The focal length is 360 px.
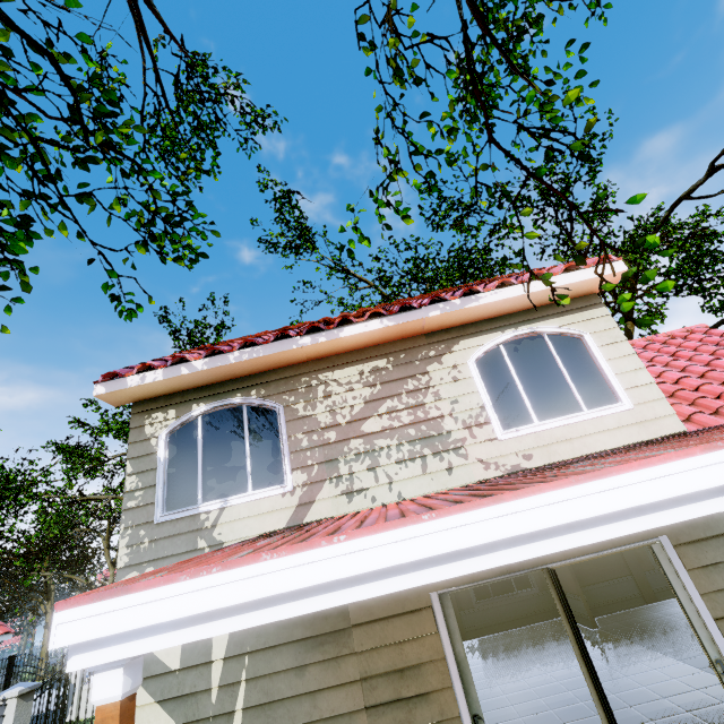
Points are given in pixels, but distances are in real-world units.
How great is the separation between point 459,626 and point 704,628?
8150 millimetres

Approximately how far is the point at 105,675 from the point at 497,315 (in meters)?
6.04

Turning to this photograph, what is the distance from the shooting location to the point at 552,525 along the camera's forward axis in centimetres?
182

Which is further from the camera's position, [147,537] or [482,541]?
[147,537]

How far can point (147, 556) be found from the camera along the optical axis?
4918 millimetres

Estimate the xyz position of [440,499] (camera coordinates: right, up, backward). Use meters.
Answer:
(0.67, -1.17, -3.09)

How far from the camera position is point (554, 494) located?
6.19 ft

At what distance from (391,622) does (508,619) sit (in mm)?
8567

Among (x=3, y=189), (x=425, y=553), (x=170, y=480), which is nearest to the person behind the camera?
(x=425, y=553)

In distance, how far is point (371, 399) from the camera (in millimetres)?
5633

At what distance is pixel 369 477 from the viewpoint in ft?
16.8

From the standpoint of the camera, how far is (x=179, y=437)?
572 cm

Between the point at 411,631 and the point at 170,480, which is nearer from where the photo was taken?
the point at 411,631

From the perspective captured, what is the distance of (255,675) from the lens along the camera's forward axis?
4.21m

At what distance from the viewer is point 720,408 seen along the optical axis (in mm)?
6219

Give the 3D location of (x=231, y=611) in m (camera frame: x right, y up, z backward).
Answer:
(-0.68, -1.29, -1.87)

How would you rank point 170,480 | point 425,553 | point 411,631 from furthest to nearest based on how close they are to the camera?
point 170,480
point 411,631
point 425,553

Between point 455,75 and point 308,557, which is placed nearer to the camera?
point 308,557

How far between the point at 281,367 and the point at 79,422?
64.3ft

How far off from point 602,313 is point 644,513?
499cm

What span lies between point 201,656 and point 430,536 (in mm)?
4282

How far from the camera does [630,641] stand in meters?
7.54

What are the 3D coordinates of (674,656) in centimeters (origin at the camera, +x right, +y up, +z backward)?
(556, -524, -644)
